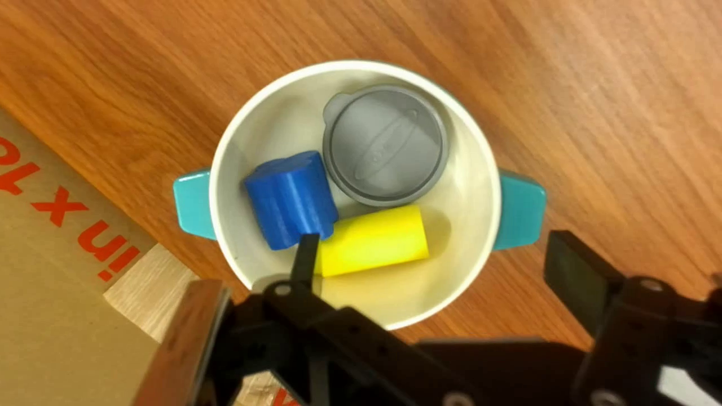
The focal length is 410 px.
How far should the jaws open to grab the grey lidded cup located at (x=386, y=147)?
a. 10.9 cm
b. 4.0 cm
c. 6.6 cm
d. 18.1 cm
c.
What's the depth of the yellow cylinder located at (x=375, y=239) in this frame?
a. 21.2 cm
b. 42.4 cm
a.
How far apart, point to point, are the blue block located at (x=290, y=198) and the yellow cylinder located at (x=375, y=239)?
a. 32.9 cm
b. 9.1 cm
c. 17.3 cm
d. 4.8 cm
d.
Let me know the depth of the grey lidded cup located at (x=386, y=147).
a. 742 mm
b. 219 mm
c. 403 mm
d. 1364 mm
b.
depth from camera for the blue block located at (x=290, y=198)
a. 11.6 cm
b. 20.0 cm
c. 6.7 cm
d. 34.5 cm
b.
